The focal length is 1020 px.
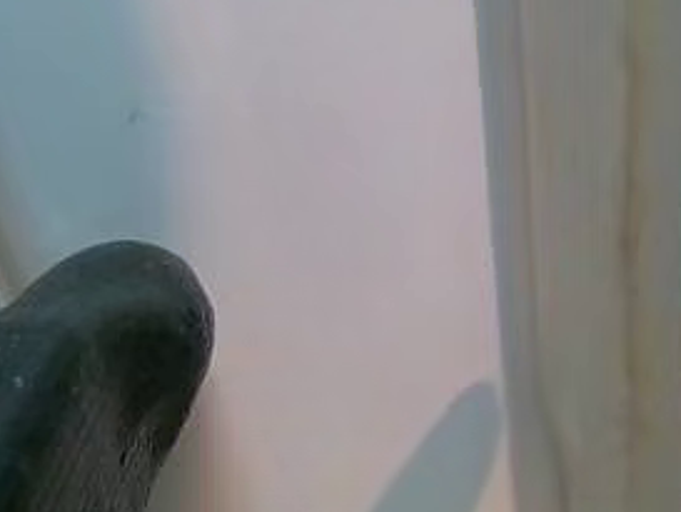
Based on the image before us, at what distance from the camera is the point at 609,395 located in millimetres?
146

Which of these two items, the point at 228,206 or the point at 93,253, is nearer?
the point at 93,253

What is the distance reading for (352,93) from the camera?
0.13 m

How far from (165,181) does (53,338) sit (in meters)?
0.06

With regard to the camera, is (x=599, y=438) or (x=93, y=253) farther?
(x=599, y=438)

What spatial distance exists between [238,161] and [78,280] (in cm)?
4.8

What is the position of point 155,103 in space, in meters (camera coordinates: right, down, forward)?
(-0.023, -0.019, 0.126)

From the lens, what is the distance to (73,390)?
73 mm

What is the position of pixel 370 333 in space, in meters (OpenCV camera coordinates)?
(0.004, 0.011, 0.148)

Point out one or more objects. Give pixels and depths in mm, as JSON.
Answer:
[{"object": "fridge door", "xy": [352, 58], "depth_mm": 125}]

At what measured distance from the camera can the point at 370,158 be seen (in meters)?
0.13

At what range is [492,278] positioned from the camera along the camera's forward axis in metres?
0.15

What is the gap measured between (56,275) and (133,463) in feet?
0.06

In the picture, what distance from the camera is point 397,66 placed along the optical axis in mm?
127

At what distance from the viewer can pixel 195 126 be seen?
12.8 cm

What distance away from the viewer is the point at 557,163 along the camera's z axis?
0.442 feet
